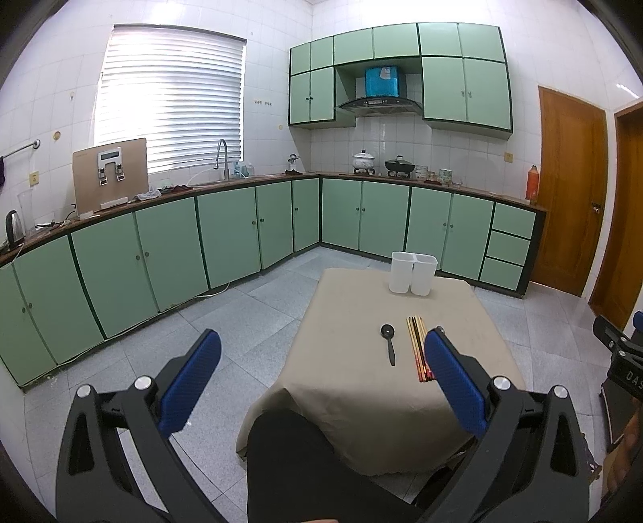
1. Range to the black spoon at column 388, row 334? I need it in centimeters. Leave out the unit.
59.6
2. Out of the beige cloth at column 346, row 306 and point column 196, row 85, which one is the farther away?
point column 196, row 85
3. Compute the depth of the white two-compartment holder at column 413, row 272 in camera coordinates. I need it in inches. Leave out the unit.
30.6
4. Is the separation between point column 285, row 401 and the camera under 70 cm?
yep
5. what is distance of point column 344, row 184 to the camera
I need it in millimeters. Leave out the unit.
2326
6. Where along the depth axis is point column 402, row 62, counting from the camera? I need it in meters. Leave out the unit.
1.694
